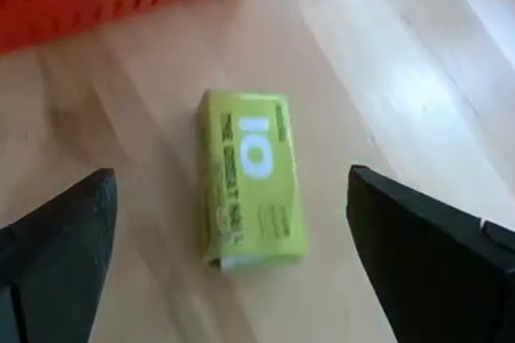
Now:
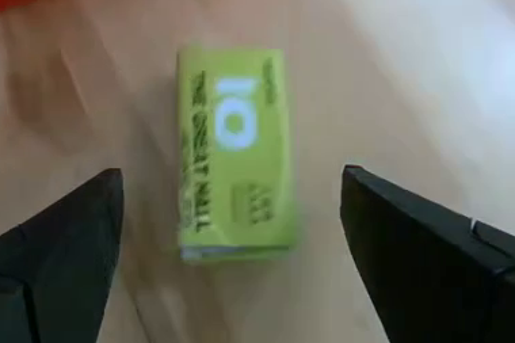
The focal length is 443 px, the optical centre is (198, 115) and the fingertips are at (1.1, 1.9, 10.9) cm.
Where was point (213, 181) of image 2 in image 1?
[242, 203]
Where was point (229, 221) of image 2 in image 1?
[258, 236]
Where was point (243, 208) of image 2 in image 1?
[267, 225]
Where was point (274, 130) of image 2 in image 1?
[287, 163]
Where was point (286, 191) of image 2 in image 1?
[299, 212]
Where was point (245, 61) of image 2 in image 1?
[260, 104]
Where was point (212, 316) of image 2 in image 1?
[237, 320]
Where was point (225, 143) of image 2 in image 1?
[249, 172]
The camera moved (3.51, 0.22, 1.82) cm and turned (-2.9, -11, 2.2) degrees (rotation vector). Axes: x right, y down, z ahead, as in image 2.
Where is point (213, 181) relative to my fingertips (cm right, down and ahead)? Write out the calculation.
Same point in image 1: (242, 203)
Lens distortion: small
With the camera's turn undone = (242, 203) rotated by (2.9, 11, -2.2) degrees = (333, 179)
Parallax in x = 333 - 213 = 120 px
Pixels from centre = 333 - 198 = 135 px
Depth = (focal length × move right - pixels from centre × move ahead) / parallax = (443 × 3.51 - 135 × 1.82) / 120 = (1554.93 - 245.7) / 120 = 1309.23 / 120 = 10.9 cm
Right of the camera = (x - centre x) × depth / focal length = (213 - 198) × 10.9 / 443 = 0.4 cm
Down from the camera = (y - centre y) × depth / focal length = (181 - 115) × 10.9 / 443 = 1.6 cm
From the fingertips = (right, down, depth) - fingertips = (0.4, 1.6, 10.9) - (1.1, 1.9, 10.9) = (-0.7, -0.3, 0.0) cm
Between the fingers? yes
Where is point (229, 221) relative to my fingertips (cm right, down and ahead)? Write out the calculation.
Same point in image 1: (258, 236)
Lens distortion: small
With the camera's turn undone = (258, 236) rotated by (2.9, 11, -2.2) degrees = (351, 213)
Parallax in x = 351 - 229 = 122 px
Pixels from centre = 351 - 198 = 153 px
Depth = (focal length × move right - pixels from centre × move ahead) / parallax = (443 × 3.51 - 153 × 1.82) / 122 = (1554.93 - 278.46) / 122 = 1276.47 / 122 = 10.5 cm
Right of the camera = (x - centre x) × depth / focal length = (229 - 198) × 10.5 / 443 = 0.7 cm
Down from the camera = (y - centre y) × depth / focal length = (221 - 115) × 10.5 / 443 = 2.5 cm
From the fingertips = (right, down, depth) - fingertips = (0.7, 2.5, 10.5) - (1.1, 1.9, 10.9) = (-0.4, 0.6, -0.4) cm
Between the fingers? yes
